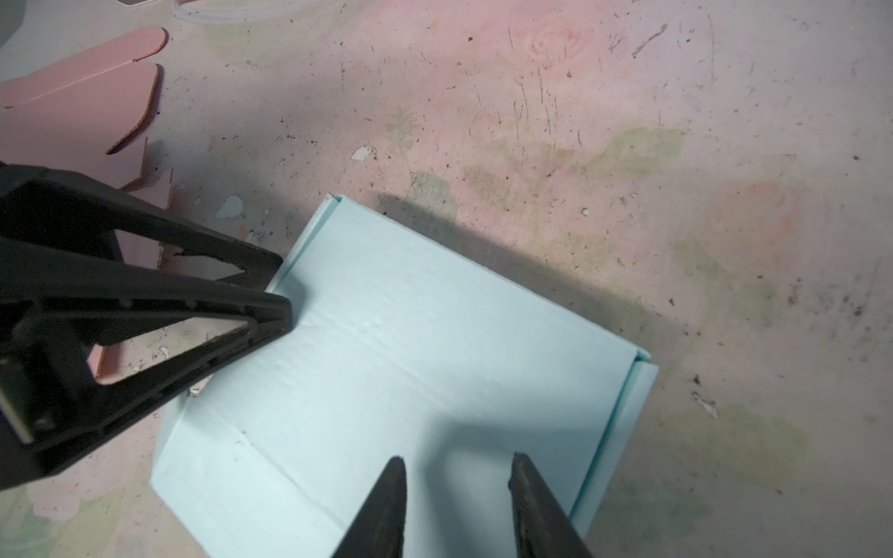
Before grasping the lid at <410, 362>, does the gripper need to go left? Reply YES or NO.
YES

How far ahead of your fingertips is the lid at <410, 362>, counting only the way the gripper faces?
3.5 centimetres

